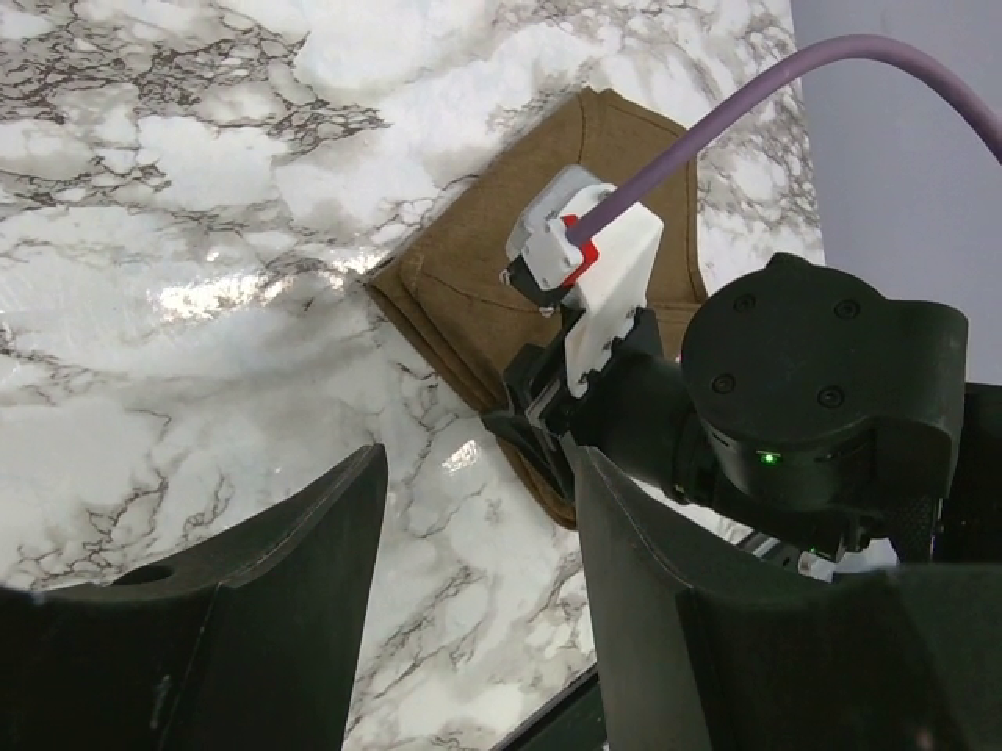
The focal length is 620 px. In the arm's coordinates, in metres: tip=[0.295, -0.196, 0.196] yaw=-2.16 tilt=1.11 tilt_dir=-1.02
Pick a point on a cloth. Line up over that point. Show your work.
Cloth: at (440, 290)
Spot straight below the gripper: (243, 446)
Error right in the image ≈ 0.105 m
Error up in the image ≈ 0.088 m
Image right, in the arm's axes = (cos(yaw), sin(yaw)) = (cos(-2.16), sin(-2.16)) = (-0.556, -0.831)
Image up, in the arm's axes = (-sin(yaw), cos(yaw)) = (0.831, -0.556)
Move = error right × image right + error up × image up = 0.105 × (-0.556, -0.831) + 0.088 × (0.831, -0.556) = (0.015, -0.136) m
Goal = tip + move = (0.295, -0.196) + (0.015, -0.136) = (0.310, -0.332) m
Length of the move = √(0.015² + (-0.136)²) = 0.137 m
Lined up already (within 0.02 m)? 0.137 ≥ 0.02, so no
